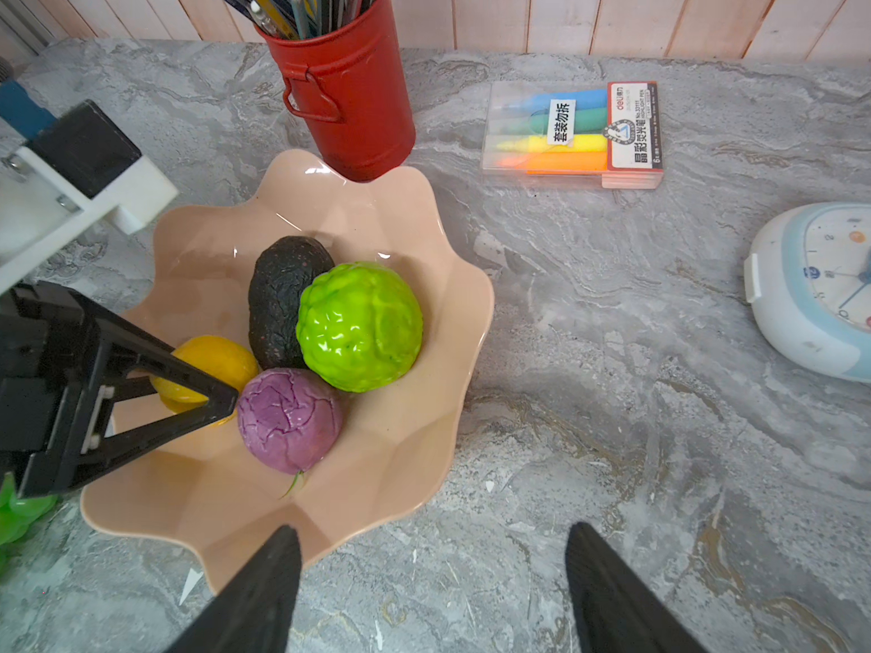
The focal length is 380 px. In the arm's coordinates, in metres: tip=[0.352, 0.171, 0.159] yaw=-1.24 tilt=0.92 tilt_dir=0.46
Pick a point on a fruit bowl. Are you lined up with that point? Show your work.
Fruit bowl: pixel (195, 494)
Spot straight below the gripper: (466, 530)
Offset right in the picture ~ -0.151 m
Offset up in the picture ~ 0.020 m
Picture right, in the arm's axes = (cos(yaw), sin(yaw)) = (cos(-1.24), sin(-1.24)) = (0.325, -0.946)
Picture up, in the arm's axes = (-sin(yaw), cos(yaw)) = (0.946, 0.325)
Move = offset right * picture right + offset up * picture up = -0.151 * (0.325, -0.946) + 0.020 * (0.946, 0.325) = (-0.030, 0.149) m
Goal = tip + move = (0.352, 0.171) + (-0.030, 0.149) = (0.322, 0.320) m
Distance to move = sqrt((-0.030)**2 + 0.149**2) = 0.152 m
Lined up (within 0.02 m)? 0.152 >= 0.02, so no
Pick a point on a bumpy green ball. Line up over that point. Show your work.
Bumpy green ball: pixel (360, 314)
Spot straight below the gripper: (466, 530)
Offset right in the picture ~ -0.045 m
Offset up in the picture ~ 0.098 m
Picture right, in the arm's axes = (cos(yaw), sin(yaw)) = (cos(-1.24), sin(-1.24)) = (0.325, -0.946)
Picture up, in the arm's axes = (-sin(yaw), cos(yaw)) = (0.946, 0.325)
Move = offset right * picture right + offset up * picture up = -0.045 * (0.325, -0.946) + 0.098 * (0.946, 0.325) = (0.078, 0.074) m
Goal = tip + move = (0.352, 0.171) + (0.078, 0.074) = (0.430, 0.245) m
Distance to move = sqrt(0.078**2 + 0.074**2) = 0.108 m
Lined up before the move (within 0.02 m)? 0.108 >= 0.02, so no
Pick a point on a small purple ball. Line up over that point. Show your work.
Small purple ball: pixel (289, 405)
Spot straight below the gripper: (466, 530)
Offset right in the picture ~ -0.090 m
Offset up in the picture ~ 0.061 m
Picture right, in the arm's axes = (cos(yaw), sin(yaw)) = (cos(-1.24), sin(-1.24)) = (0.325, -0.946)
Picture up, in the arm's axes = (-sin(yaw), cos(yaw)) = (0.946, 0.325)
Move = offset right * picture right + offset up * picture up = -0.090 * (0.325, -0.946) + 0.061 * (0.946, 0.325) = (0.028, 0.105) m
Goal = tip + move = (0.352, 0.171) + (0.028, 0.105) = (0.380, 0.276) m
Distance to move = sqrt(0.028**2 + 0.105**2) = 0.109 m
Lined up before the move (within 0.02 m)? 0.109 >= 0.02, so no
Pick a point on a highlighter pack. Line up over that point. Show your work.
Highlighter pack: pixel (585, 132)
Spot straight below the gripper: (466, 530)
Offset right in the picture ~ 0.109 m
Offset up in the picture ~ 0.266 m
Picture right, in the arm's axes = (cos(yaw), sin(yaw)) = (cos(-1.24), sin(-1.24)) = (0.325, -0.946)
Picture up, in the arm's axes = (-sin(yaw), cos(yaw)) = (0.946, 0.325)
Move = offset right * picture right + offset up * picture up = 0.109 * (0.325, -0.946) + 0.266 * (0.946, 0.325) = (0.287, -0.017) m
Goal = tip + move = (0.352, 0.171) + (0.287, -0.017) = (0.639, 0.154) m
Distance to move = sqrt(0.287**2 + (-0.017)**2) = 0.288 m
Lined up before the move (within 0.02 m)? 0.288 >= 0.02, so no
